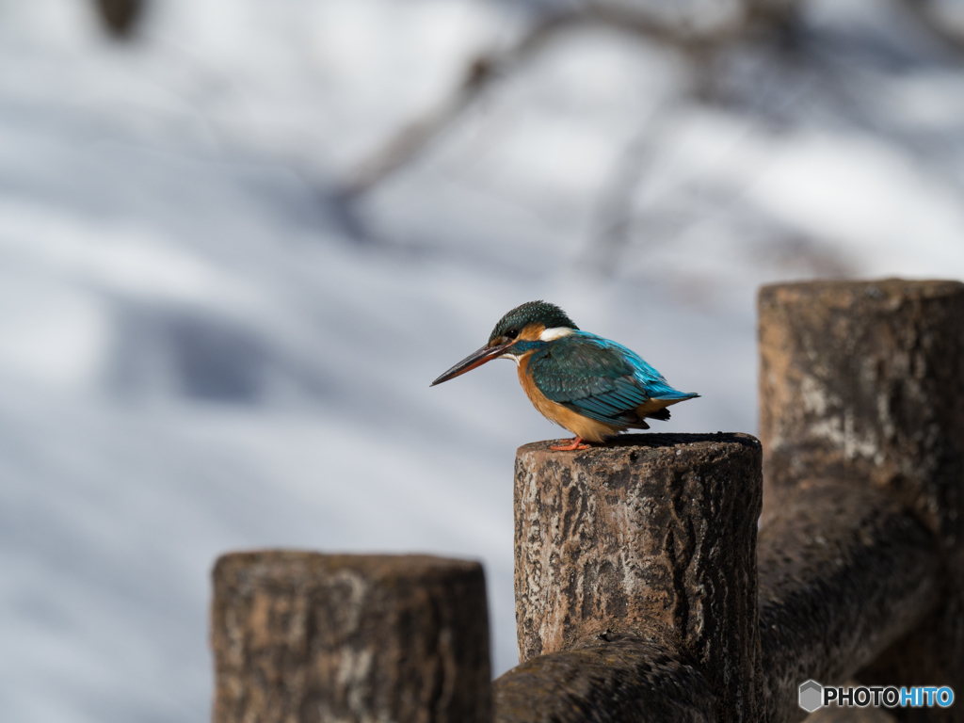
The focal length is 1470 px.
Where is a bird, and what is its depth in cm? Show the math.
Position in the image: (575, 374)
Edge pixels: (489, 335), (668, 416)
Apparent span = sqrt((668 - 489)^2 + (416 - 335)^2) = 196 px
True span ≈ 10.6 cm
Depth = focal length * true span / apparent span = 1470 * 10.6 / 196 = 79.5 cm
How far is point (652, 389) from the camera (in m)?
0.78
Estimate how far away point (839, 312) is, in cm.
106.8
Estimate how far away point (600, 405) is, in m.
0.77
